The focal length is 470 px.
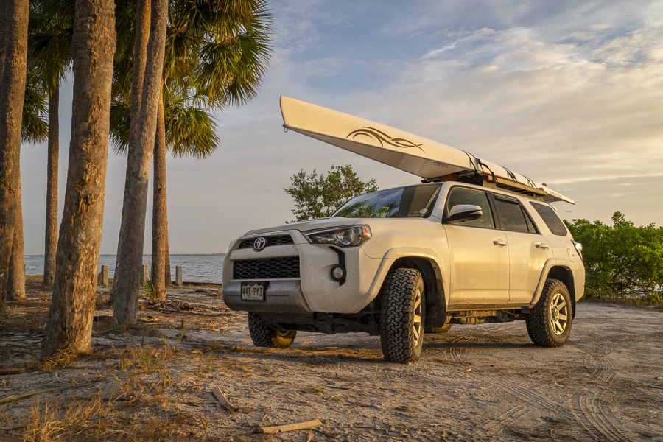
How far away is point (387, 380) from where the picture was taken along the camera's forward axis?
12.1ft

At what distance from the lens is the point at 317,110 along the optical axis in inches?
204

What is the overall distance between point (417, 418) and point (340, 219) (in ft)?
6.88

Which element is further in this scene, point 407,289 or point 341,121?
point 341,121

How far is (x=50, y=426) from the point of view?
7.93 ft

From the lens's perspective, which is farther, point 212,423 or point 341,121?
point 341,121

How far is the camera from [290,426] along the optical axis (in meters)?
2.54

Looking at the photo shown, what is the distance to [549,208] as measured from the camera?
6.92 metres

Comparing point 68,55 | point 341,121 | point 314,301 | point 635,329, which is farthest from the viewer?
point 68,55

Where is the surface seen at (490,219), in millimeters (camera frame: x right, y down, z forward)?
(1920, -22, 5711)

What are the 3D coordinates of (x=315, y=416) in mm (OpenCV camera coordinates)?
(-92, 1142, 2756)

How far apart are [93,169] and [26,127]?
53.6 ft

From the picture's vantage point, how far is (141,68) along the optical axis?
915 cm

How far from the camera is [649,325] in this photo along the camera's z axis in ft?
27.9

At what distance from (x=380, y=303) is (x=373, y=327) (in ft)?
0.77

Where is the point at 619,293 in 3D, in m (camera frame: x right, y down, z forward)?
(8.01, 2.02, 13.15)

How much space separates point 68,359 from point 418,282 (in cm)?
314

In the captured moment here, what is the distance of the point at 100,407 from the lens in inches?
107

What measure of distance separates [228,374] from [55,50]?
1128 centimetres

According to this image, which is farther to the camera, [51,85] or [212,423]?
[51,85]

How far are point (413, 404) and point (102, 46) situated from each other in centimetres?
426

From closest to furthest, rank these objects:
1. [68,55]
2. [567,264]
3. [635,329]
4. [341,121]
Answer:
[341,121], [567,264], [635,329], [68,55]

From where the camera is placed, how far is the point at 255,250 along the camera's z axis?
4.66 m
